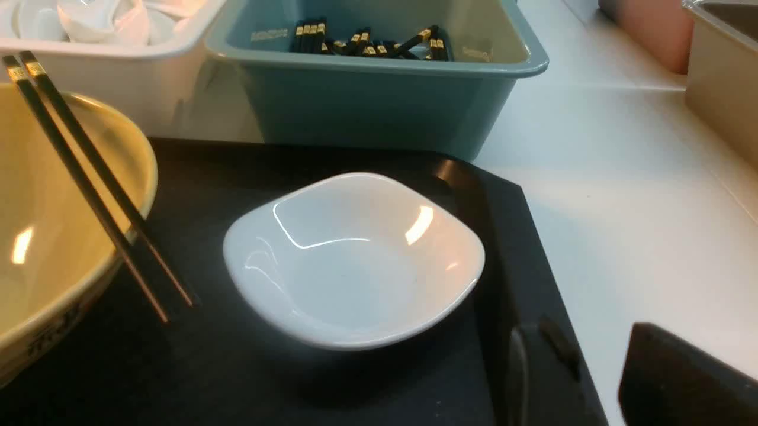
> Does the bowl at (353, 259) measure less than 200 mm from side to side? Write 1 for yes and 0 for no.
1
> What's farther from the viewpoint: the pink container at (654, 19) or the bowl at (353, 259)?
pink container
